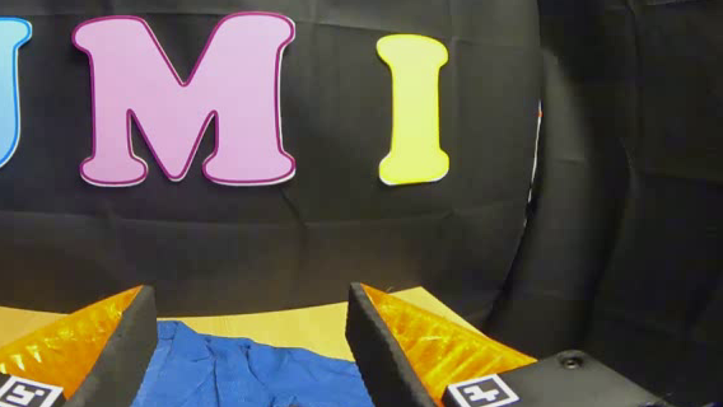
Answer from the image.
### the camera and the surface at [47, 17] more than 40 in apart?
No.

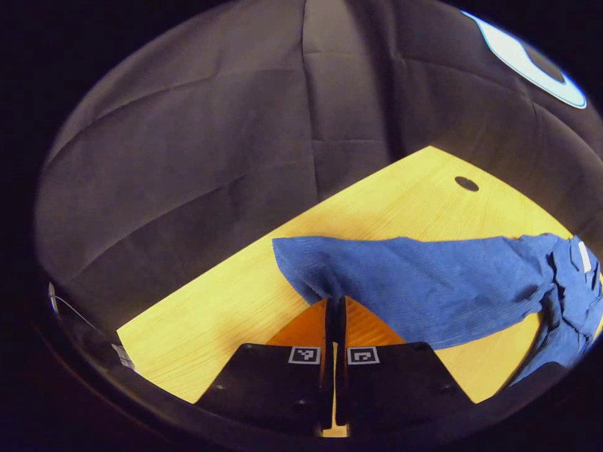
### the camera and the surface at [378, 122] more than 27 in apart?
No.

